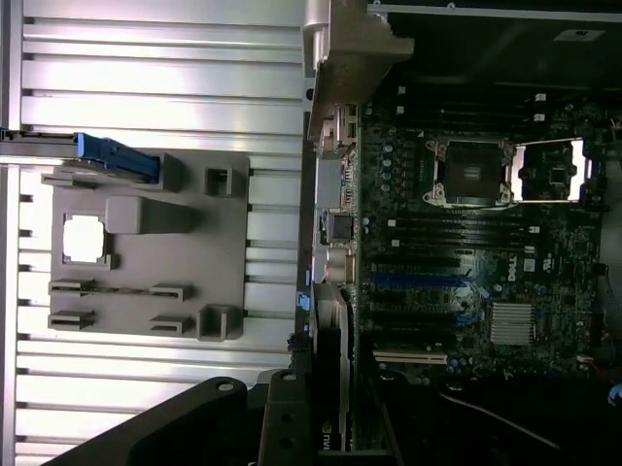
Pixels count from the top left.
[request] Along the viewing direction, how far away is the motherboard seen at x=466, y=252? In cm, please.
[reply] From where the picture was taken, the motherboard seen at x=466, y=252 is about 40.6 cm away.
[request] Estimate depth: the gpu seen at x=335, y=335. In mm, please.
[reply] From the lens, the gpu seen at x=335, y=335 is about 132 mm away.
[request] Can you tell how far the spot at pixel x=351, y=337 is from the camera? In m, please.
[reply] The spot at pixel x=351, y=337 appears at a camera distance of 0.131 m.
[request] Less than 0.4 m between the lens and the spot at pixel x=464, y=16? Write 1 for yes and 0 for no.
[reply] 1
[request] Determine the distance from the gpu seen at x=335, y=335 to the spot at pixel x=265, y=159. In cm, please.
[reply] Taking depth into account, the gpu seen at x=335, y=335 and the spot at pixel x=265, y=159 are 32.3 cm apart.
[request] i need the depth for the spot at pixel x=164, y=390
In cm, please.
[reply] Looking through the camera, the spot at pixel x=164, y=390 is about 43.6 cm away.
